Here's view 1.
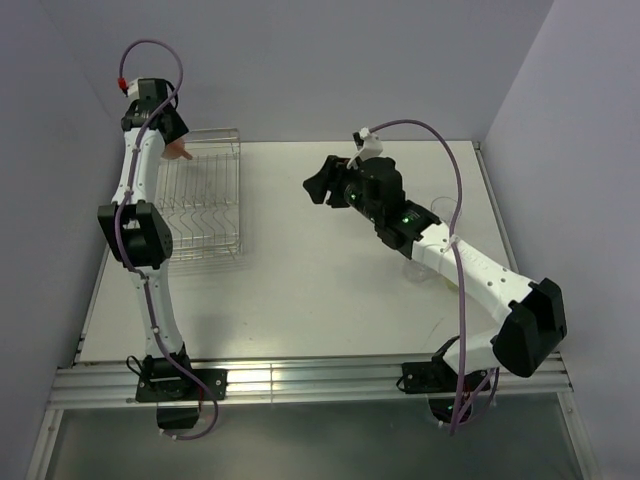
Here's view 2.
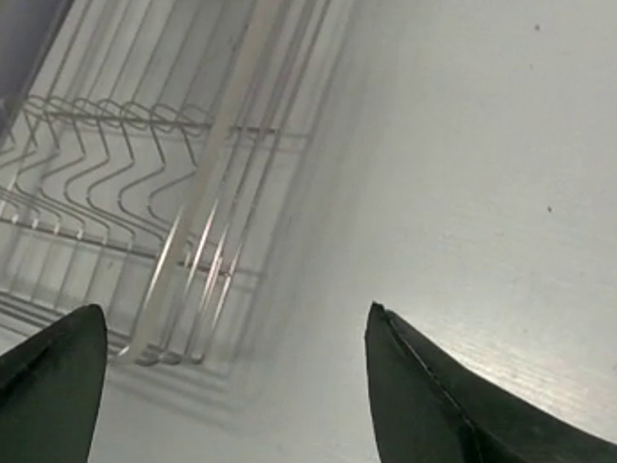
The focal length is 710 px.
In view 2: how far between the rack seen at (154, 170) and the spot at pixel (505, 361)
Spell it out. thirty-two centimetres
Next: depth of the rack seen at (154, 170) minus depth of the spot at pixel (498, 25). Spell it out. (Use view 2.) ten centimetres
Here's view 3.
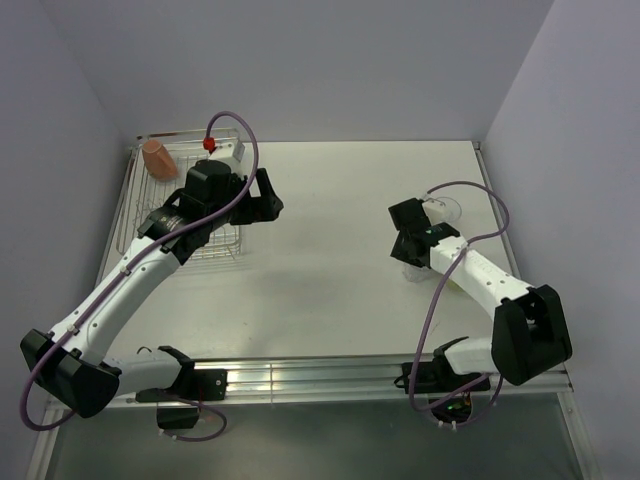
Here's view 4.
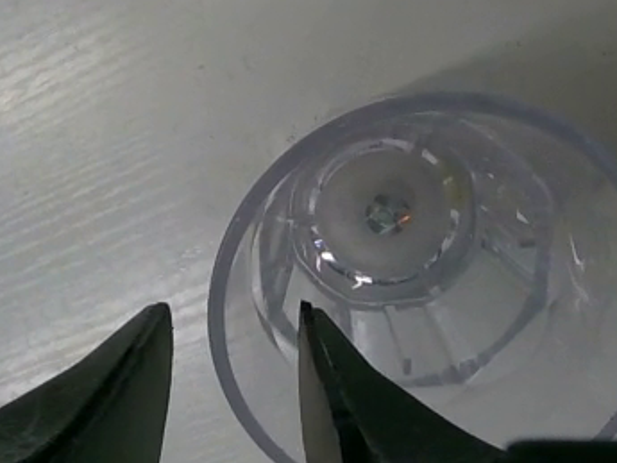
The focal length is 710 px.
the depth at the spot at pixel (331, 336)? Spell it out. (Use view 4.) thirteen centimetres
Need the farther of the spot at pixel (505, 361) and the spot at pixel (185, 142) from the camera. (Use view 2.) the spot at pixel (185, 142)
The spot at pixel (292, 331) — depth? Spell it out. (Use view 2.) forty-seven centimetres
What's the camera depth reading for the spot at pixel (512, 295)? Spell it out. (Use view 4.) twenty-two centimetres
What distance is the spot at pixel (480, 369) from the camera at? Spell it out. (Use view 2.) forty centimetres
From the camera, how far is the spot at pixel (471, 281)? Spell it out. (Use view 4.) twenty-two centimetres
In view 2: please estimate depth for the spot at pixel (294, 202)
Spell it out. fifty-one centimetres
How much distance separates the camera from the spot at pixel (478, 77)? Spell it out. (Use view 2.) forty-seven centimetres
